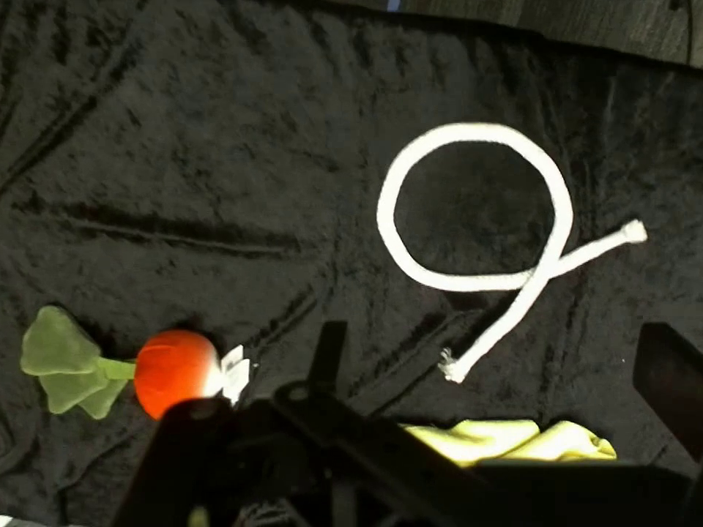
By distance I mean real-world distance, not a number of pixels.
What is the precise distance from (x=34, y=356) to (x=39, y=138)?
0.21 meters

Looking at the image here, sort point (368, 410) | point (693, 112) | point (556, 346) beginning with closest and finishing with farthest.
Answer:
point (693, 112) → point (556, 346) → point (368, 410)

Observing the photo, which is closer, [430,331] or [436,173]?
[436,173]

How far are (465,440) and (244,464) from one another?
1.525 ft

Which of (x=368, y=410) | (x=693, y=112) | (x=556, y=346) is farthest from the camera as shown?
(x=368, y=410)

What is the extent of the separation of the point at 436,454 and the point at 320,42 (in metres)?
0.40

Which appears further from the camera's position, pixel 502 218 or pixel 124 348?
pixel 124 348

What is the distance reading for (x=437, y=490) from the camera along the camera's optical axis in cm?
8.0

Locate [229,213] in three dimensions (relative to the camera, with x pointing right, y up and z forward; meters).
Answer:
(-0.108, 0.045, 0.491)

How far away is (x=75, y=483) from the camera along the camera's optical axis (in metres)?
0.63

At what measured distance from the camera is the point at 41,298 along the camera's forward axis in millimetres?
543

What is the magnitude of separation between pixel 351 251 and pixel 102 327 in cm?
26.3

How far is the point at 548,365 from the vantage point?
50.6 centimetres

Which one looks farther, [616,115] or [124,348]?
[124,348]

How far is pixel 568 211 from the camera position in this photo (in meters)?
0.45

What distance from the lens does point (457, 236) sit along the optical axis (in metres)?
0.47

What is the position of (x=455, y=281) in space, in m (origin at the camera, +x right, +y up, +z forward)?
(0.095, -0.016, 0.480)

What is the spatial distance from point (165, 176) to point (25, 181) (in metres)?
0.13

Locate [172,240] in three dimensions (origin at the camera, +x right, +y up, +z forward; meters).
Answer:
(-0.163, 0.021, 0.505)

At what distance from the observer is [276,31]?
0.43 m

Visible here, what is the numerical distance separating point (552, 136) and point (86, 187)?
408 millimetres

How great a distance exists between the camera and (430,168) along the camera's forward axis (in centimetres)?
45.2

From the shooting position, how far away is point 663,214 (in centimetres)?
44.2
